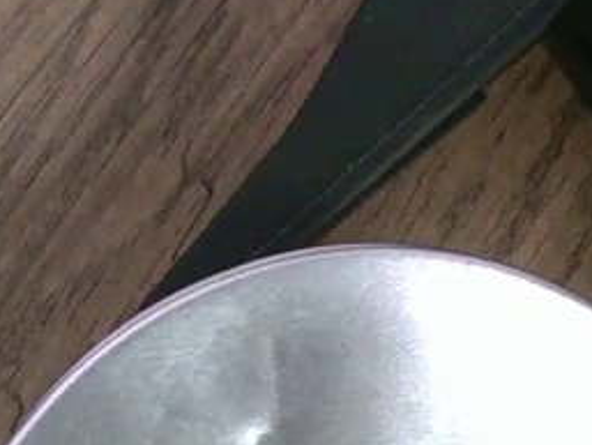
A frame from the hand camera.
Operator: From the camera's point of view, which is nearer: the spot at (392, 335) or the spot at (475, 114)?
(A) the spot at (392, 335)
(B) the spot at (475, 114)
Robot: A
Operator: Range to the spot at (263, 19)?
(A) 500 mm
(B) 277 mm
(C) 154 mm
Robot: C
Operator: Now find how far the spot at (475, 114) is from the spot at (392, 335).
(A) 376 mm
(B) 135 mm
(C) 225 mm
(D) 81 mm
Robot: D
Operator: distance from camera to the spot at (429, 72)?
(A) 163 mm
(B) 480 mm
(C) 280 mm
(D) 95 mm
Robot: D
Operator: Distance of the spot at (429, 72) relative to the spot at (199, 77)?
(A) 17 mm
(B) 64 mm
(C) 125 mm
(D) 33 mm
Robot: B
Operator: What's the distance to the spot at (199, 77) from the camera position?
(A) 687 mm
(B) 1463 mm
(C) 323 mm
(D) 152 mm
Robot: D
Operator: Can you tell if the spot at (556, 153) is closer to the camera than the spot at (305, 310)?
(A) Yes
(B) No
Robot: B
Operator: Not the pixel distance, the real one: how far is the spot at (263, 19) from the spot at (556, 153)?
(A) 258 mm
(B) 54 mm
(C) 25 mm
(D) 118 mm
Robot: B
